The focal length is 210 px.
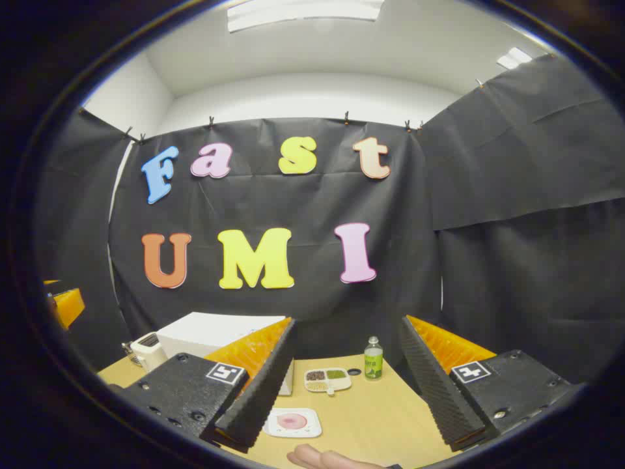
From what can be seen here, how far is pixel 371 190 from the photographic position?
100.9cm

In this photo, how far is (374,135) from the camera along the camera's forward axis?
1.06 meters

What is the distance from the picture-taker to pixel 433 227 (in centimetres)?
99.6

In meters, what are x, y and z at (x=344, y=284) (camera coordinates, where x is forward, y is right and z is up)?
(0.923, 0.144, -0.260)

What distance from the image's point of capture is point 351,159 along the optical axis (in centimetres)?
102.5

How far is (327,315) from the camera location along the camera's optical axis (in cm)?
90.1

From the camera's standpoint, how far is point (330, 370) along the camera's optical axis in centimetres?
69.0

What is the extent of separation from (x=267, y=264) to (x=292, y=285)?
0.16 metres

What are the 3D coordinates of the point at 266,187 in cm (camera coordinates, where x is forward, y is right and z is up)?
(97.8, -22.7, 25.5)

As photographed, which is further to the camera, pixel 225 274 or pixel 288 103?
pixel 288 103

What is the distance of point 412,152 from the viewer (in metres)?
1.06

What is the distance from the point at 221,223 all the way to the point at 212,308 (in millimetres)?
465

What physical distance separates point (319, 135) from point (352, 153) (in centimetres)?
21.4

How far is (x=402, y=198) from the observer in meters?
1.01

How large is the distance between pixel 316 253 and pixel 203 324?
1.971 feet

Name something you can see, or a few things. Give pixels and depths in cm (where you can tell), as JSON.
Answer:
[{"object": "divided dish", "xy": [327, 379], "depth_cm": 62.0}, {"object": "toaster", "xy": [147, 350]}]

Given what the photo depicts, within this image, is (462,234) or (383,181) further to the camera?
(383,181)

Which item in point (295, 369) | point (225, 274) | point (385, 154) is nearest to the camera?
point (295, 369)
